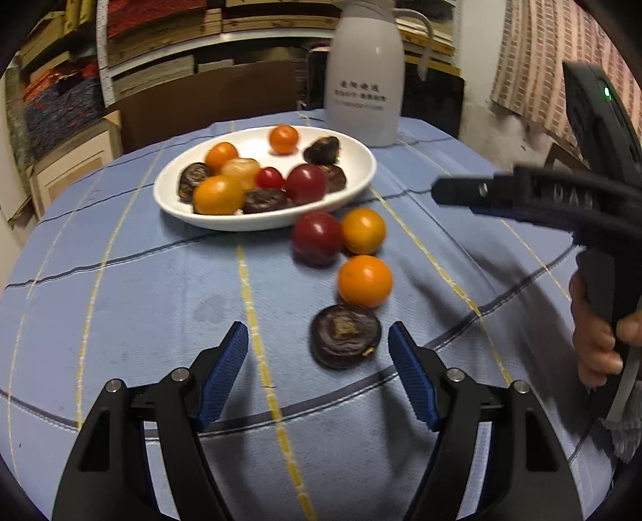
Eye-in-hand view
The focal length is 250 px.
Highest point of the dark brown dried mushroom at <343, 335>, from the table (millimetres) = 21
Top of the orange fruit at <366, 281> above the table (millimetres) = 31
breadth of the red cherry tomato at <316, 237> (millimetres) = 36
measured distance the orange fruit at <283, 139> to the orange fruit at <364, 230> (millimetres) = 210
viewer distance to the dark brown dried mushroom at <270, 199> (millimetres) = 202
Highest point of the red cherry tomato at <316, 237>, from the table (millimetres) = 35
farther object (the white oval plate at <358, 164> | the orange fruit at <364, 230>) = white oval plate
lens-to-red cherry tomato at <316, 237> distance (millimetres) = 171
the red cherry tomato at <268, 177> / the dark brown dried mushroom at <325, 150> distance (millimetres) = 70
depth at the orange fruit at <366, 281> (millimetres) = 150
